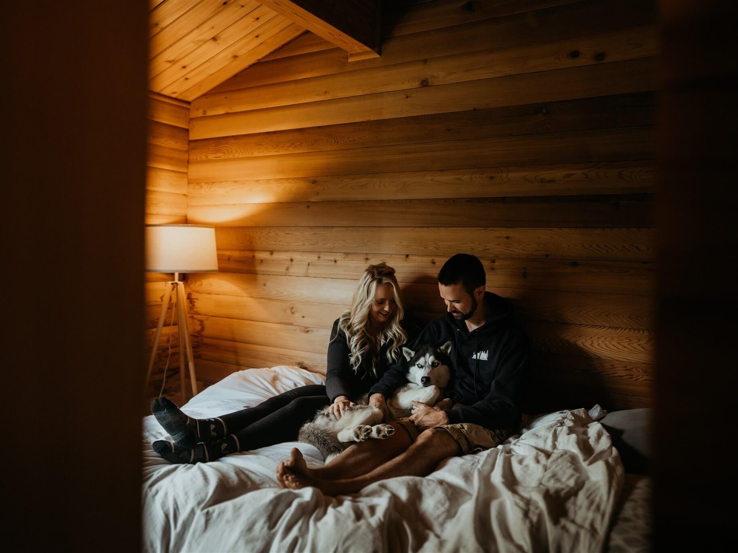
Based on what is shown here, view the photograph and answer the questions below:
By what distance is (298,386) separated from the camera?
2.59 meters

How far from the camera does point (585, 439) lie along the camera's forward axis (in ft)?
5.41

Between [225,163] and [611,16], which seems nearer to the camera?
[611,16]

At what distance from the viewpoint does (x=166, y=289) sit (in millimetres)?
3196

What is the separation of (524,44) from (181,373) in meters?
2.61

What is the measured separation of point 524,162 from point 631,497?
1496 millimetres

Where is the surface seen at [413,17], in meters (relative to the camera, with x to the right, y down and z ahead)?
(0.23, -1.34, 2.62)

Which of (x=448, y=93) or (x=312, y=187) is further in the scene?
(x=312, y=187)

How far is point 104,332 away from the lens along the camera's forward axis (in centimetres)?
48

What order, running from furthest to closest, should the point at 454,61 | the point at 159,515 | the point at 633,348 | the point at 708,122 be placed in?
the point at 454,61, the point at 633,348, the point at 159,515, the point at 708,122

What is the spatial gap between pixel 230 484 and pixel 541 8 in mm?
2302

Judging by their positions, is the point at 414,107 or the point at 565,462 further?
the point at 414,107

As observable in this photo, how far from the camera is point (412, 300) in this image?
2644 millimetres

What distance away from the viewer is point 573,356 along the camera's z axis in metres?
2.22

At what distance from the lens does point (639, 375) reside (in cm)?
209

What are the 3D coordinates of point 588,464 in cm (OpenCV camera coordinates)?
(64, 55, 148)

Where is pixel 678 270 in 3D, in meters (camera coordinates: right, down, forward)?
(0.23, 0.00, 0.37)

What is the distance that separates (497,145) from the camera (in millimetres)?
2390

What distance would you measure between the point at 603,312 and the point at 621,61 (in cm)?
105

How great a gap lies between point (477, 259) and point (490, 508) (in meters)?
1.14

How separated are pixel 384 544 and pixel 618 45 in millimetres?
2087

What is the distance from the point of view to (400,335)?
95.4 inches

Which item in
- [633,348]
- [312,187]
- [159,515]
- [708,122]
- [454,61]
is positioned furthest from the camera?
[312,187]
